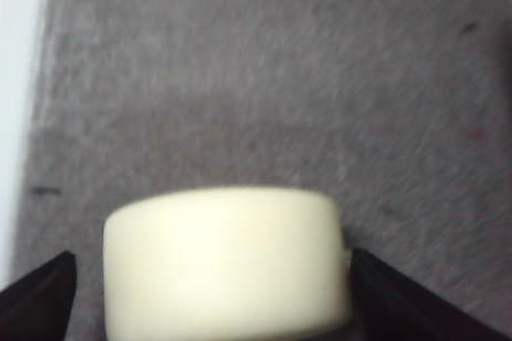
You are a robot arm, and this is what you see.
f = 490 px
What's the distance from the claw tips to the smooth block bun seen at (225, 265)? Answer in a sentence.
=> The straight-line distance between the gripper tips and the smooth block bun seen at (225, 265) is 1.5 cm.
